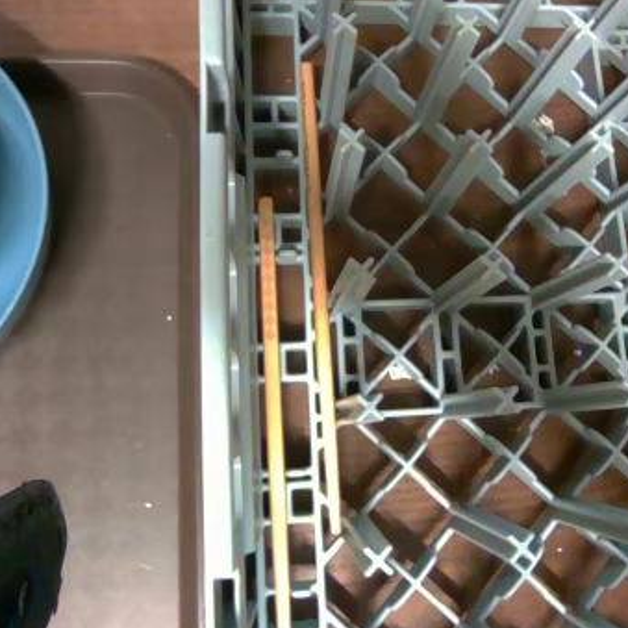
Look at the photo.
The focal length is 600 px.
Query: What left-right and up-down translation of the end effector aligns it with the wooden chopstick at [306, 67], leaving depth alone?
Result: Left 2.4 centimeters and up 5.7 centimeters
Query: How far past the fingertips, in the pointing direction, is the wooden chopstick at [306, 67]?
Result: About 27.2 centimeters
